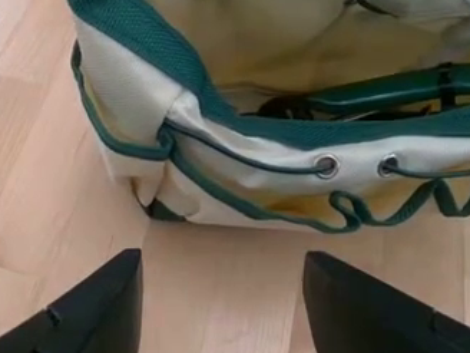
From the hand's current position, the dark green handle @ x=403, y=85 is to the right.
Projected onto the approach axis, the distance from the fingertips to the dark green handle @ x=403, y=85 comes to 5.3 in.
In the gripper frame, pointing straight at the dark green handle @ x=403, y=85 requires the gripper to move up.
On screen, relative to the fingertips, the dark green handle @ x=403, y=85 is higher.
